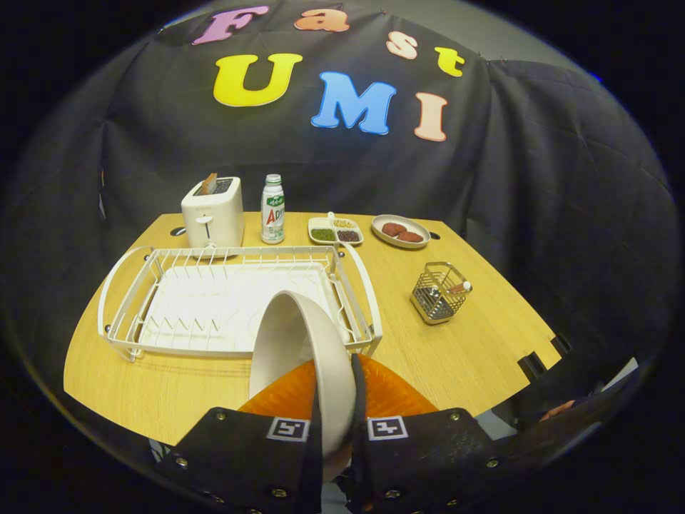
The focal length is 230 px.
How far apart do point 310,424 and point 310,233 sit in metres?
0.61

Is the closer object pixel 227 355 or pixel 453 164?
pixel 227 355

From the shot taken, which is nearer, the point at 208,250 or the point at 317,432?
the point at 317,432

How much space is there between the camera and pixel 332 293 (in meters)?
0.45

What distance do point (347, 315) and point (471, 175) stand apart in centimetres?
108.7

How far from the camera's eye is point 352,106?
735mm

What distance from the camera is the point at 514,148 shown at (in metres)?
0.78

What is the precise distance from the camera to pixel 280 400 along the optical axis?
3.19 inches

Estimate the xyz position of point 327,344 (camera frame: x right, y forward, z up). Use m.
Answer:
(-0.007, 0.106, -0.048)

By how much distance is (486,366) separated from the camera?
1.040ft

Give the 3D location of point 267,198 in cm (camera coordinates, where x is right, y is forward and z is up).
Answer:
(-17.2, 50.8, 15.8)

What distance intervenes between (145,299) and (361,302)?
447 millimetres

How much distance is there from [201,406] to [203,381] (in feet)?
0.15

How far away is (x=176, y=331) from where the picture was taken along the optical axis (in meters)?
0.30

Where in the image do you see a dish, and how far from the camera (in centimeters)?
(400, 230), 73.6 centimeters

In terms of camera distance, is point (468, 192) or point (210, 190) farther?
point (468, 192)

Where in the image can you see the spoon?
(460, 288)

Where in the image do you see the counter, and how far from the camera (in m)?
(472, 343), 0.371 m

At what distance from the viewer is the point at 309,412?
7.3 centimetres

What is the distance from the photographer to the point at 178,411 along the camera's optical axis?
0.18 metres

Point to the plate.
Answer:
[302, 349]
